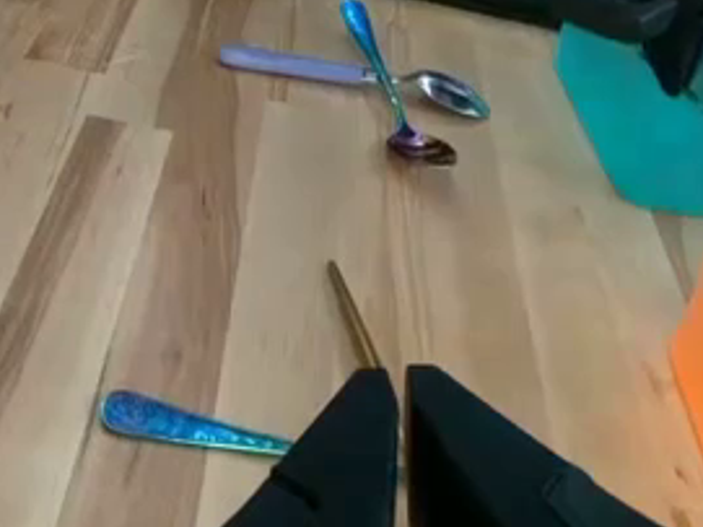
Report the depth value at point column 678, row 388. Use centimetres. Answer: About 38.2 centimetres
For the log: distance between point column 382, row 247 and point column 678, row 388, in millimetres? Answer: About 147 millimetres
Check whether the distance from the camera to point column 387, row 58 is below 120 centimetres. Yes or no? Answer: Yes
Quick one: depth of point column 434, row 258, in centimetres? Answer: About 40.7 centimetres
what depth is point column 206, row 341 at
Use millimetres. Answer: About 334 millimetres
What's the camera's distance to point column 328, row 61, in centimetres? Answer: About 50.6 centimetres
